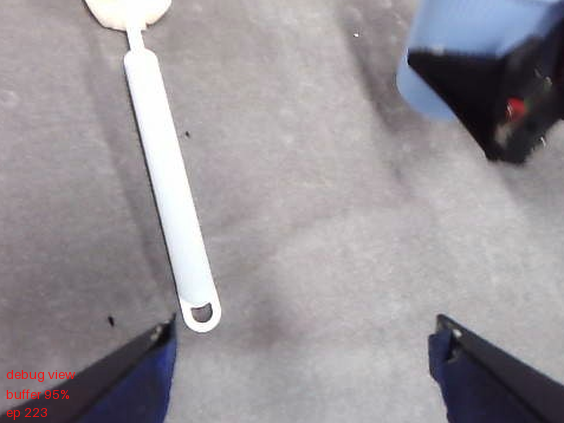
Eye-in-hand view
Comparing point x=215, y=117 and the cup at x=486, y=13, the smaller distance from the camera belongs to the cup at x=486, y=13.
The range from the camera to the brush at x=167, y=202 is 28.5 centimetres.
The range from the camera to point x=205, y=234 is 30.1 centimetres.
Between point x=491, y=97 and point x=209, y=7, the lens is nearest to point x=491, y=97.
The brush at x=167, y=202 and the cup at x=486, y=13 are 18.9 centimetres apart.
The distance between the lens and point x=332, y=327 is 29.7 centimetres.
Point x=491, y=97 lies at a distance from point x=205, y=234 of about 17.1 centimetres.
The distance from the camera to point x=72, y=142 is 30.4 centimetres.
